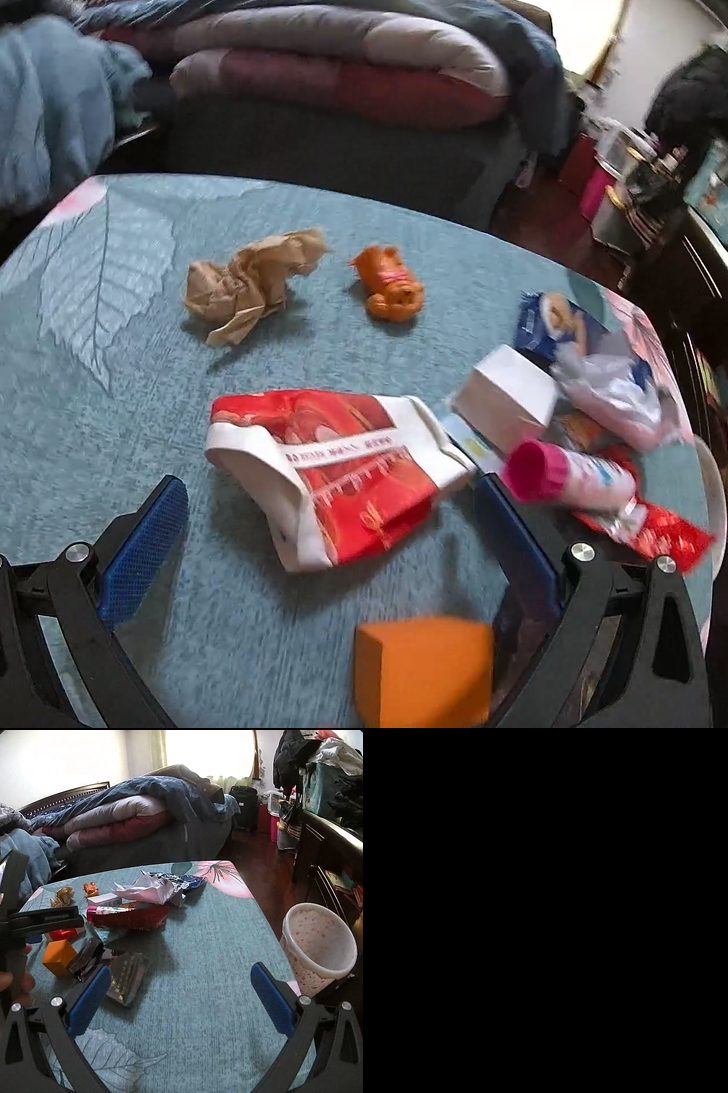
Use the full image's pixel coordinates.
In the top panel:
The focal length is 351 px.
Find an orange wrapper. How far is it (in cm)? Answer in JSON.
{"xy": [391, 285], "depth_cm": 16.6}
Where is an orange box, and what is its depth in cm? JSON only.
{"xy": [423, 671], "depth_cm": 6.7}
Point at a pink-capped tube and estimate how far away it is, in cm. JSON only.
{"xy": [569, 476], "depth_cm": 10.0}
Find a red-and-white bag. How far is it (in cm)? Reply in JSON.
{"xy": [334, 471], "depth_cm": 9.9}
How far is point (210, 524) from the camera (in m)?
0.114
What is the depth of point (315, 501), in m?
0.092
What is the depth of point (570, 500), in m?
0.101
